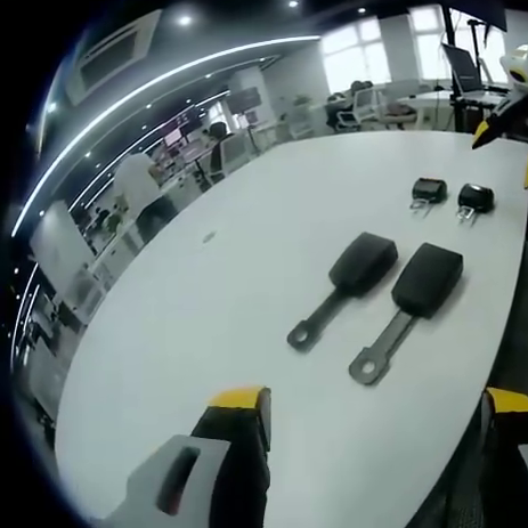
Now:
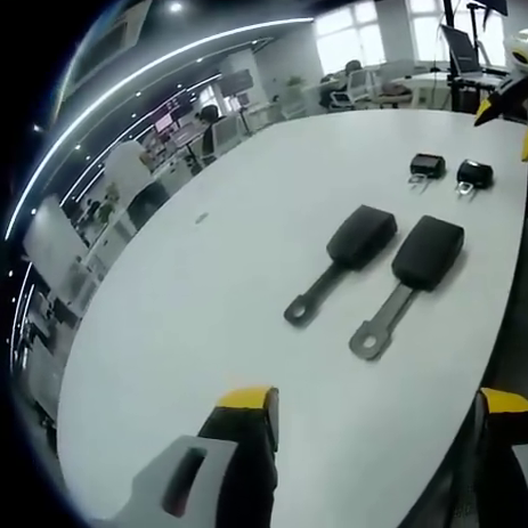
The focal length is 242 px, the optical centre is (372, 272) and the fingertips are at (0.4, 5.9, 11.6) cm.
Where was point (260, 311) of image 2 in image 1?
[263, 334]
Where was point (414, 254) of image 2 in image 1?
[413, 282]
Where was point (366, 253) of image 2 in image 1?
[368, 280]
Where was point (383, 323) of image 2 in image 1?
[383, 349]
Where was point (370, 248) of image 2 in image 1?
[371, 275]
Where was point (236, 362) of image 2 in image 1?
[239, 381]
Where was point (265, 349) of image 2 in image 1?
[267, 371]
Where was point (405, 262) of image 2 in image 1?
[404, 290]
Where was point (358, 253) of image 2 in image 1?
[360, 280]
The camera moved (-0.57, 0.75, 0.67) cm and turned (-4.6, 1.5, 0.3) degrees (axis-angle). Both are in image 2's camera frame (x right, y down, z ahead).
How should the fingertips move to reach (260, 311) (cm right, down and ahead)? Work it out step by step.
Same point in image 1: (263, 334)
Lens distortion: too large to triangulate
Depth by eye: about 23.8 cm
Right of the camera: about -12.0 cm
Down from the camera: about 4.2 cm
Offset = (right, down, depth) - fingertips = (-12.0, 4.2, 23.8) - (0.4, 5.9, 11.6) = (-12.4, -1.7, 12.2) cm
Between the fingers? no
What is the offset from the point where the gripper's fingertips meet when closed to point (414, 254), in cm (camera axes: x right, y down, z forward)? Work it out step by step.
Same point in image 1: (413, 282)
Lens distortion: small
Corrected for the turn = (413, 282) rotated by (4.6, -1.5, -0.3) degrees = (407, 262)
Disparity in y = 262 - 254 = 8 px, too small to triangulate
Depth by eye: about 22.3 cm
Right of the camera = (x - centre x) * depth / focal length = (414 - 372) * 22.3 / 242 = 3.9 cm
Down from the camera = (y - centre y) * depth / focal length = (254 - 272) * 22.3 / 242 = -1.7 cm
Offset = (right, down, depth) - fingertips = (3.9, -1.7, 22.3) - (0.4, 5.9, 11.6) = (3.5, -7.6, 10.7) cm
Between the fingers? no
